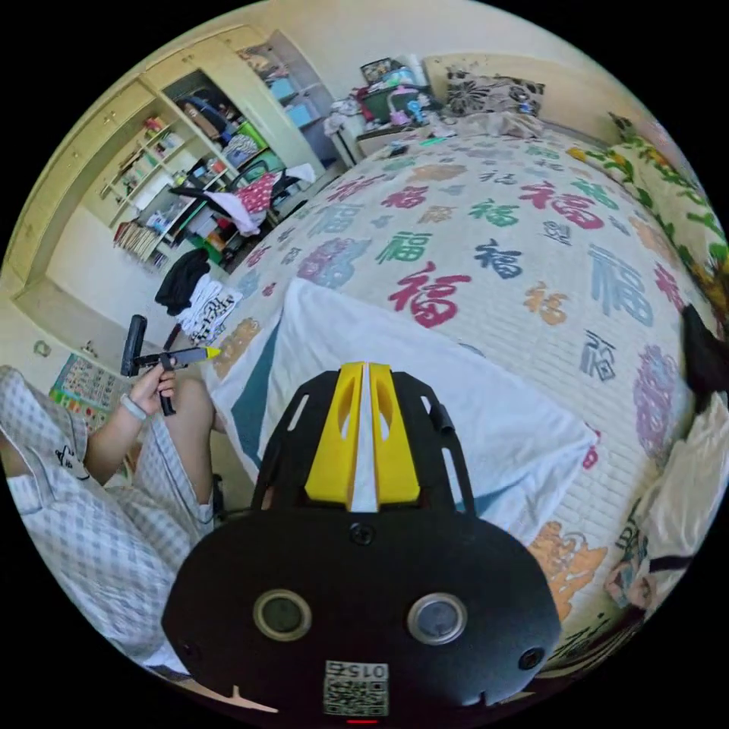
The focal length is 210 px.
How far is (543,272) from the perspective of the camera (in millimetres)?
222

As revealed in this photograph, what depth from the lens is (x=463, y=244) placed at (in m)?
0.29

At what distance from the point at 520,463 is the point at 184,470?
1.785 ft

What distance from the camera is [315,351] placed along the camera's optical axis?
0.33m

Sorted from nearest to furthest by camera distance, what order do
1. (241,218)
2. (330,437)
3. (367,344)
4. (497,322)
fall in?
(330,437), (497,322), (367,344), (241,218)

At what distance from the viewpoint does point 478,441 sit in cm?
19.4

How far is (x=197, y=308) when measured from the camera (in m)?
0.46

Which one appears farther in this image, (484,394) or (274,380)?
(274,380)

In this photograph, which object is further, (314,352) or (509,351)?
(314,352)

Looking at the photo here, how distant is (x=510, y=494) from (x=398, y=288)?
30.2 centimetres

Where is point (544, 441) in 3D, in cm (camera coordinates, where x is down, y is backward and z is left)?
(7.5, -16.4, -18.7)

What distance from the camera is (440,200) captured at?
0.37 m

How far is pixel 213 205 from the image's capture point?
0.77m

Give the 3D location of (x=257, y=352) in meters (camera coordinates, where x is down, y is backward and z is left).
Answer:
(-0.031, -0.389, 0.205)

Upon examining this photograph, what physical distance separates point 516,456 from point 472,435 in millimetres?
53

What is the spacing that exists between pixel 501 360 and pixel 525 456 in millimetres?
108

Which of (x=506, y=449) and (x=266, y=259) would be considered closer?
(x=506, y=449)

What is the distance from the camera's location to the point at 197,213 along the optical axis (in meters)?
1.35

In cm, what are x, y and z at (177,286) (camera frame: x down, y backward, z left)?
(-20.6, -39.3, 46.6)

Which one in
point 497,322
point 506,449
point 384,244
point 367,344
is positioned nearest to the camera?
point 506,449

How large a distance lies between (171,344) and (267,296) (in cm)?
265.1

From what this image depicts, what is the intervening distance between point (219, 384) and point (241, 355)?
3.31 inches

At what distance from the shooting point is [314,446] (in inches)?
2.85
